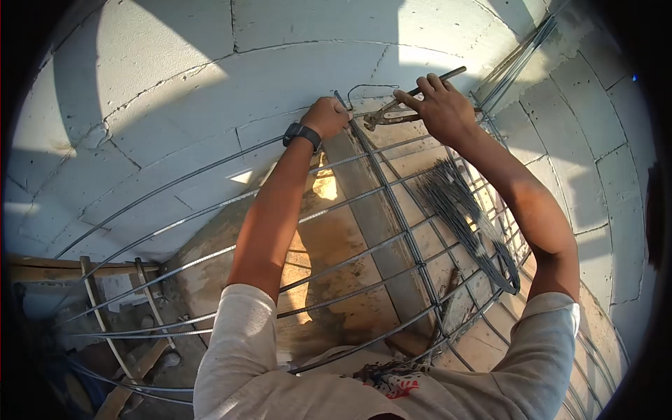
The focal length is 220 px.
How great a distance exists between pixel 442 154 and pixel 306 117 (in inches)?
15.40

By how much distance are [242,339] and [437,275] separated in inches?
16.62

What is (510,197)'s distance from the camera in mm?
229

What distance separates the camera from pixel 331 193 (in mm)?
649

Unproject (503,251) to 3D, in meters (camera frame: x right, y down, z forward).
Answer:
(0.471, 0.105, 0.464)

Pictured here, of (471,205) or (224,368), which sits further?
(471,205)

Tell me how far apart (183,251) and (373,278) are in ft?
3.61

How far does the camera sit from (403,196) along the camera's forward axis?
0.47 m

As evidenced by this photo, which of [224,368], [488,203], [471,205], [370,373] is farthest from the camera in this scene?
[488,203]

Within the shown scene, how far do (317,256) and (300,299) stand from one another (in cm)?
17.5

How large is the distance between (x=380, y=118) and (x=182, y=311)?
1.55 meters

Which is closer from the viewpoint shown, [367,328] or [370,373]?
[370,373]

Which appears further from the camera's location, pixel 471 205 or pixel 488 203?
pixel 488 203

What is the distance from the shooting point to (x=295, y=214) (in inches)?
13.51

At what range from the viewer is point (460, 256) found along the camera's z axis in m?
0.48

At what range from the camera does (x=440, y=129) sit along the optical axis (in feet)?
0.95

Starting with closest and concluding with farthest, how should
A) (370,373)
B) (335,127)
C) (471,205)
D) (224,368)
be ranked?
(224,368), (370,373), (335,127), (471,205)

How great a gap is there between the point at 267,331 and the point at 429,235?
1.291 ft

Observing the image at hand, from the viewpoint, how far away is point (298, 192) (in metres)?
0.35

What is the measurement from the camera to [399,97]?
0.35m

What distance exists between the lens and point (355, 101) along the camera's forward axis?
1.695 feet

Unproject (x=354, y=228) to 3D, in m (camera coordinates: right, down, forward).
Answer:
(0.052, 0.041, 0.612)

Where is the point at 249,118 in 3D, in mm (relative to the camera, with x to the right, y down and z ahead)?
(-197, -218, 428)
